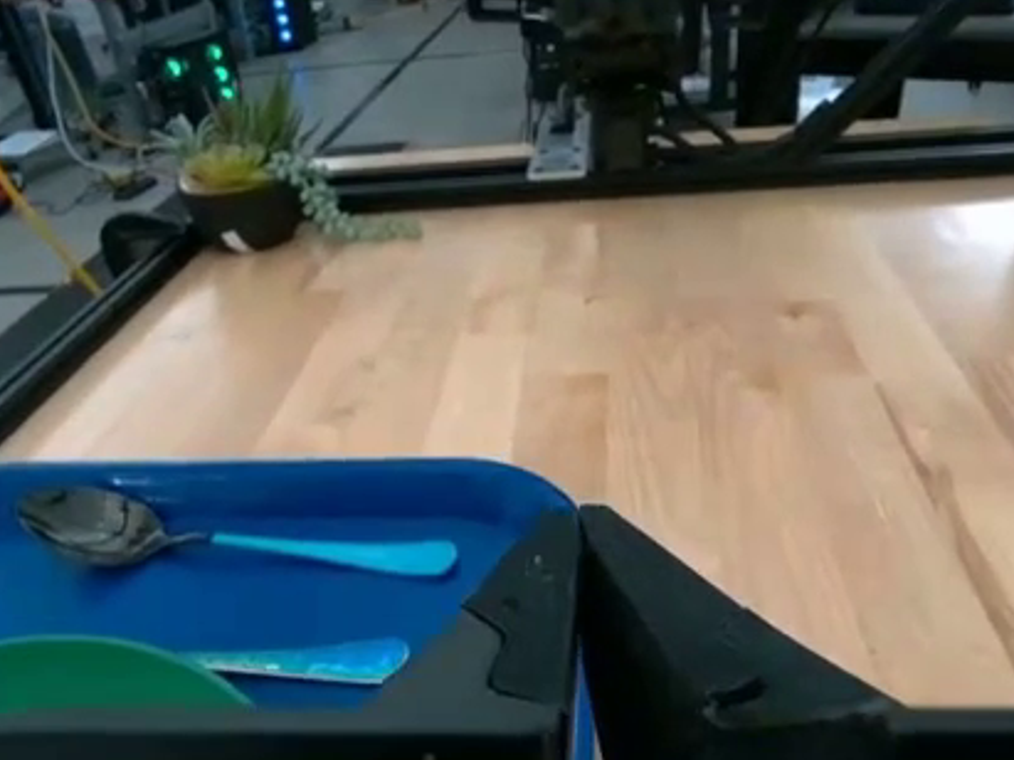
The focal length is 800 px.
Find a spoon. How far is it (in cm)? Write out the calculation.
Location: (97, 526)
Endpoints: (19, 515), (424, 577)
Size in the image = √((424 − 19)² + (577 − 515)²) = 410 px
Real size ≈ 18.8 cm
Depth = focal length × real size / size in the image = 800 × 18.8 / 410 = 36.7 cm
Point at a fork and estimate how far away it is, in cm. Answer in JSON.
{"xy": [366, 662], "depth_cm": 30.2}
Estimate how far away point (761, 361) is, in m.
0.450
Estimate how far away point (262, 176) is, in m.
0.636
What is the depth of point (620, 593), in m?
0.084
